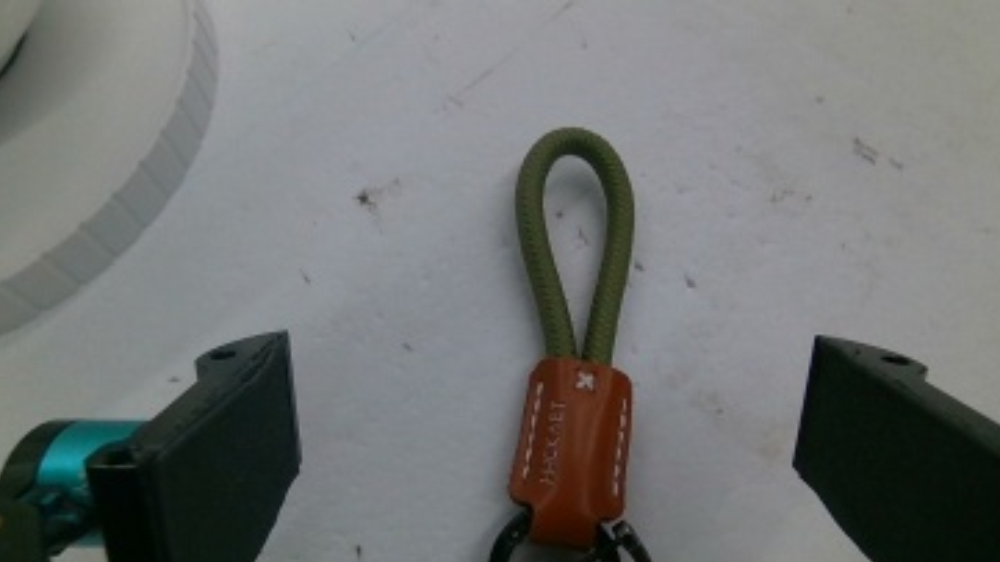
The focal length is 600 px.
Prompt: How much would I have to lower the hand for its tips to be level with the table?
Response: approx. 0.031 m

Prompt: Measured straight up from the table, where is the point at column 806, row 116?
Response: approx. 0.000 m

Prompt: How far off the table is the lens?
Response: approx. 0.138 m

